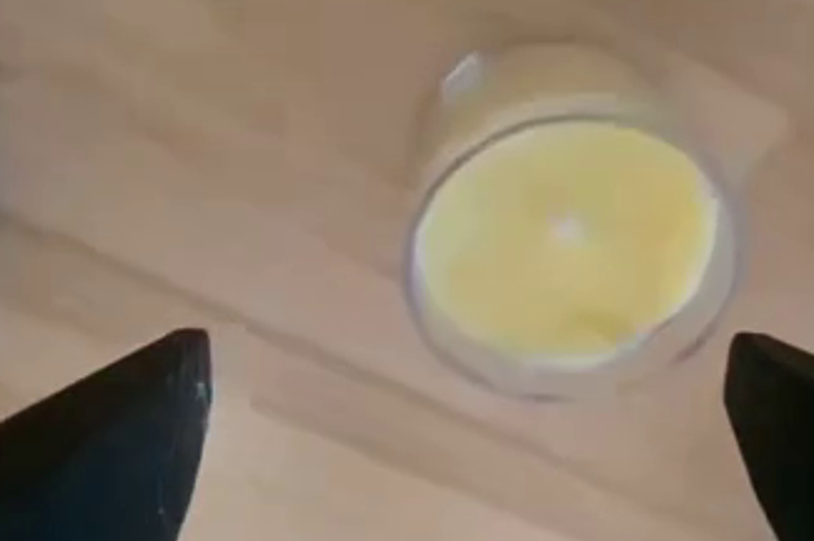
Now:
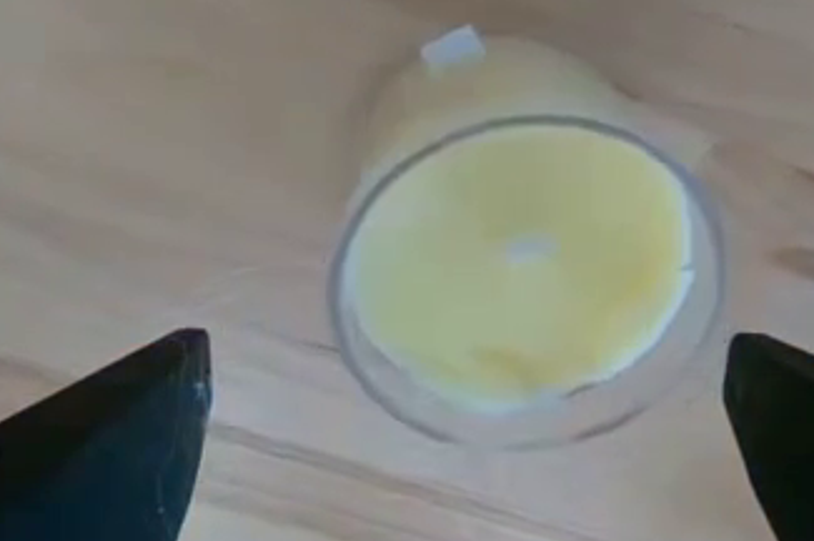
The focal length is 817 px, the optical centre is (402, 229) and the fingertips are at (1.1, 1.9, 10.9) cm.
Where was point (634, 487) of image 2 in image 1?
[651, 445]
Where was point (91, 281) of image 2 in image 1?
[206, 193]
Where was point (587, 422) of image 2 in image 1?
[611, 382]
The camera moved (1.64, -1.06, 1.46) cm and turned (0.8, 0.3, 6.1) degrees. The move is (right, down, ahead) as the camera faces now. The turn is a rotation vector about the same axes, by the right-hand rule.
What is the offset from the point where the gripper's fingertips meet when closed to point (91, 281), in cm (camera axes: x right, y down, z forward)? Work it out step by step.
In image 1: (206, 193)
Lens distortion: small
Corrected for the turn = (206, 193) rotated by (-0.8, -0.3, -6.1) degrees = (199, 226)
Shift in x = 199 − 91 = 108 px
Pixels from centre = 199 − 402 = -203 px
Depth = (focal length × move right − pixels from centre × move ahead) ÷ shift = (817 × 1.64 − (-203) × 1.46) ÷ 108 = (1339.88 − (-296.38)) ÷ 108 = 1636.26 ÷ 108 = 15.2 cm
Right of the camera = (x − centre x) × depth ÷ focal length = (91 − 402) × 15.2 ÷ 817 = -5.8 cm
Down from the camera = (y − centre y) × depth ÷ focal length = (281 − 229) × 15.2 ÷ 817 = 1.0 cm
Offset = (right, down, depth) − fingertips = (-5.8, 1.0, 15.2) − (1.1, 1.9, 10.9) = (-6.9, -0.9, 4.3) cm
Is that point where the fingertips would close? no
